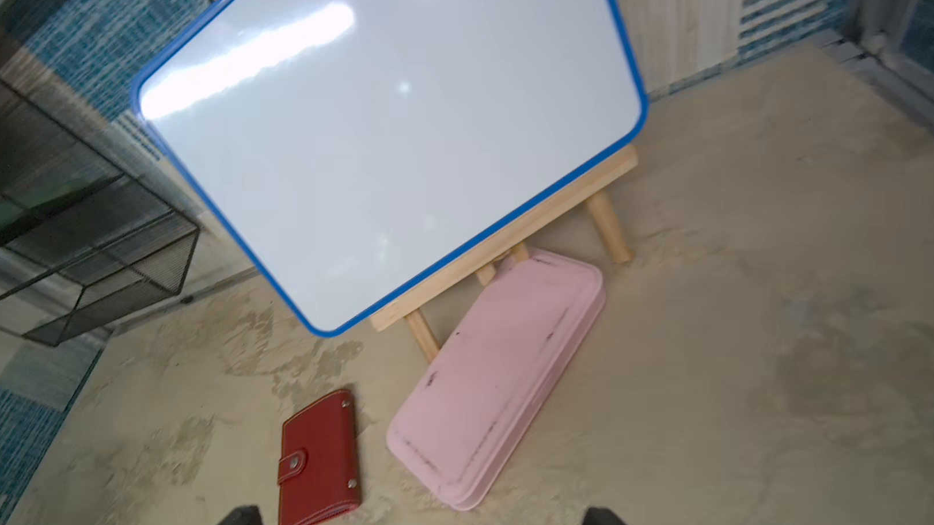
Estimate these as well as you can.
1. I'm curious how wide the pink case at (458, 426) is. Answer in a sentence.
A grasp on the pink case at (458, 426) requires a jaw opening of about 3.5 inches.
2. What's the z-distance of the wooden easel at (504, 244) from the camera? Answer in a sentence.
Relative to the camera, the wooden easel at (504, 244) sits at a depth of 11.4 inches.
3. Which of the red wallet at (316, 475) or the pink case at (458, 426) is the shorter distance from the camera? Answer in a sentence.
In this photo, of the red wallet at (316, 475) and the pink case at (458, 426), the one closer to the camera is the pink case.
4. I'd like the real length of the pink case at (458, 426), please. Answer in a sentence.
At its longest, the pink case at (458, 426) measures roughly 7.8 inches.
